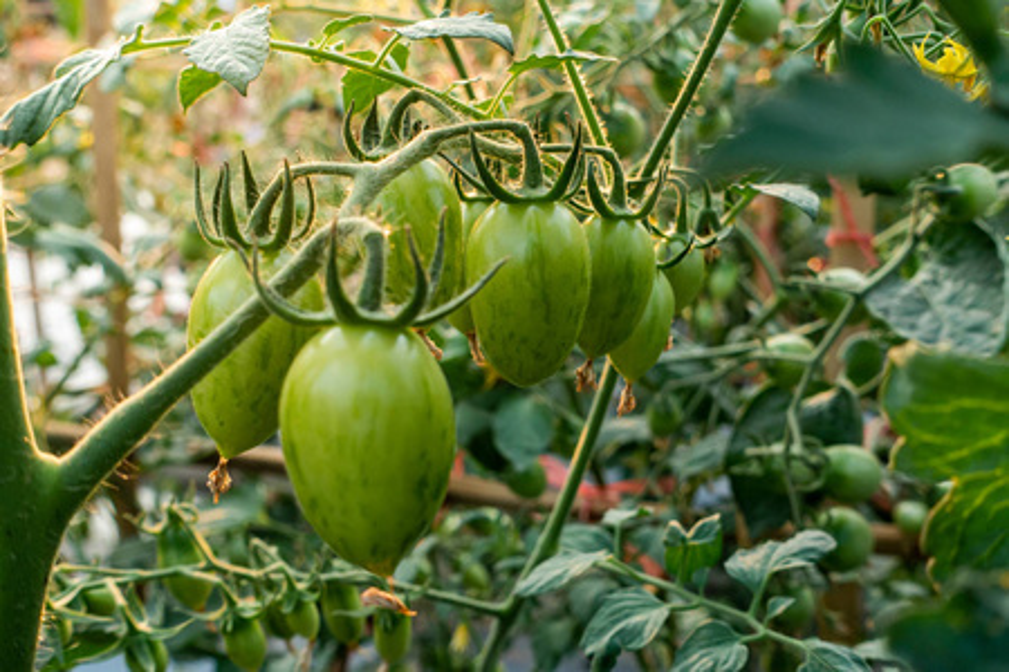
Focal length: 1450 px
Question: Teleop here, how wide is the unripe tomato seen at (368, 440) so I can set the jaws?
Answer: Roughly 2.9 cm

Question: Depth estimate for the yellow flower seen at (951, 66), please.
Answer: Roughly 40.7 cm

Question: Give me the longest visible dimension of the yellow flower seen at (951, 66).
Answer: Roughly 2.3 cm

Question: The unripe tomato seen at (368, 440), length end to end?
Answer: Roughly 4.2 cm

